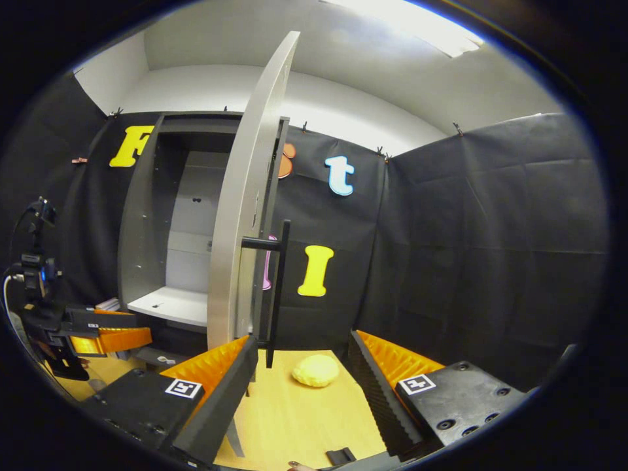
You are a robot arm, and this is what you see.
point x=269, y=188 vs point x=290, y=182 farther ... point x=290, y=182
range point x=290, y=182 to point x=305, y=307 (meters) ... 0.859
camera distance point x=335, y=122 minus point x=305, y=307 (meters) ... 0.520
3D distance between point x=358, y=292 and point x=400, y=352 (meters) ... 1.324
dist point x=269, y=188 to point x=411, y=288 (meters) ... 0.970
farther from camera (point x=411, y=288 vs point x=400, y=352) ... point x=411, y=288
